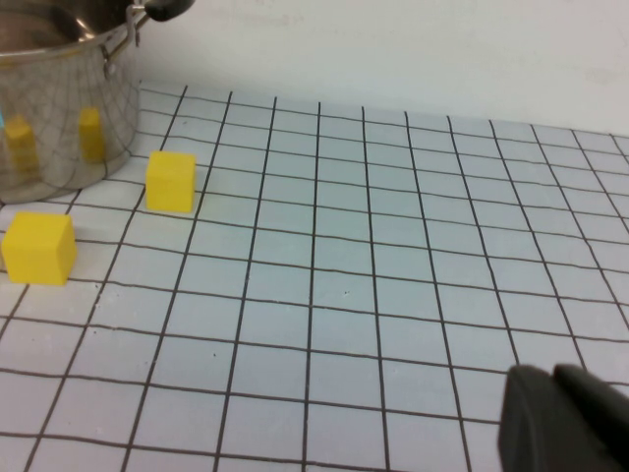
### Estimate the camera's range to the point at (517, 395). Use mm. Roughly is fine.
Estimated at 107 millimetres.

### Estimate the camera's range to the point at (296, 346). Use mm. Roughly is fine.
Estimated at 429 millimetres.

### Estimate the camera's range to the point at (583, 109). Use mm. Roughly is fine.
Estimated at 750 millimetres.

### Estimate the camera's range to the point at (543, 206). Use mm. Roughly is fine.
Estimated at 622 millimetres.

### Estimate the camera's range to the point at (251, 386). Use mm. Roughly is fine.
Estimated at 397 millimetres.

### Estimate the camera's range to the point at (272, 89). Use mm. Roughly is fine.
Estimated at 733 millimetres.

